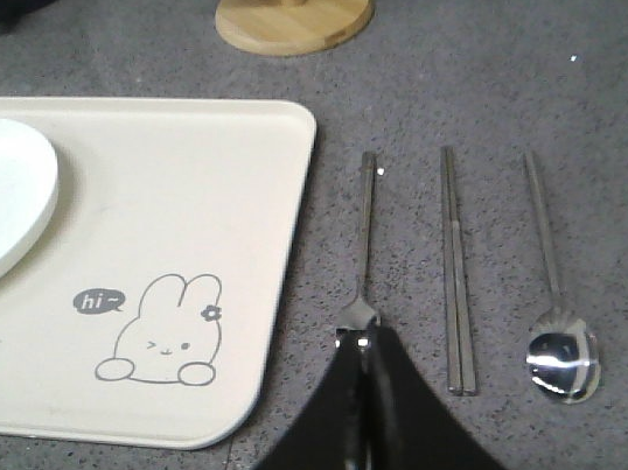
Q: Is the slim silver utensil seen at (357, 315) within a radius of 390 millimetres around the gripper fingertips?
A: Yes
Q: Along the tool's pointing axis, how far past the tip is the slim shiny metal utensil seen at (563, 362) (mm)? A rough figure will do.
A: 160
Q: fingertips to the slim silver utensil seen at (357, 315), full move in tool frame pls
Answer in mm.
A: 5 left, then 98 down, then 192 forward
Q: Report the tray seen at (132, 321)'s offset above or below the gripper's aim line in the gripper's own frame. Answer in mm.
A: 104 down
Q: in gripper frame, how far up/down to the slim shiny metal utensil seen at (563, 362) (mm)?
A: 107 down
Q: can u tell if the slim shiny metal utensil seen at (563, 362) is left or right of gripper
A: right
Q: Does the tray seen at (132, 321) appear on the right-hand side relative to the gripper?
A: No
